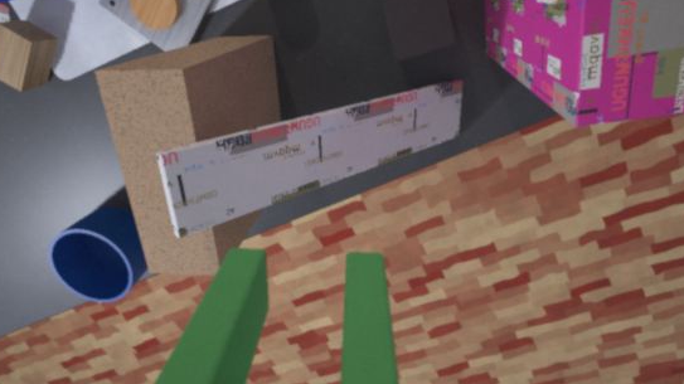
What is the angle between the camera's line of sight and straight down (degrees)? approximately 24°
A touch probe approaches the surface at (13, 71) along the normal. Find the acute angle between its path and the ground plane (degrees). approximately 90°
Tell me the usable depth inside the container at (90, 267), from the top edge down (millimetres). approximately 49 mm
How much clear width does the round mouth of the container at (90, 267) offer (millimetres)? approximately 78 mm
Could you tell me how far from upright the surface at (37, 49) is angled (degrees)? approximately 0°
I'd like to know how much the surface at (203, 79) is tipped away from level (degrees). approximately 90°
